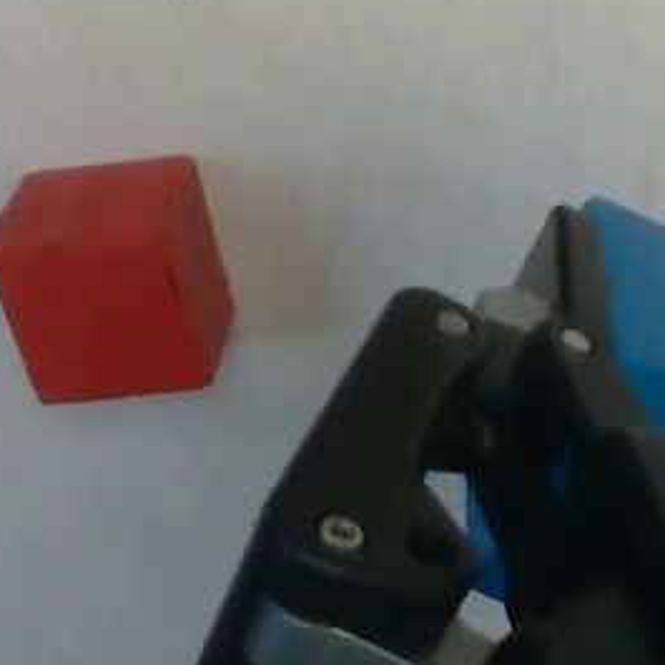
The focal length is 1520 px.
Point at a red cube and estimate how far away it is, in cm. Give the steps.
Pixel: (104, 257)
Edges: (96, 167), (120, 394)
Size in the image = sqrt((120 - 96)^2 + (394 - 167)^2) = 228 px
Physical size: about 6.5 cm
Depth = focal length * physical size / size in the image = 1520 * 6.5 / 228 = 43.3 cm
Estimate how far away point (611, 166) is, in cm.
44.1
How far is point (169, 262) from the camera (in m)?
0.404
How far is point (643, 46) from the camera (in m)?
0.420
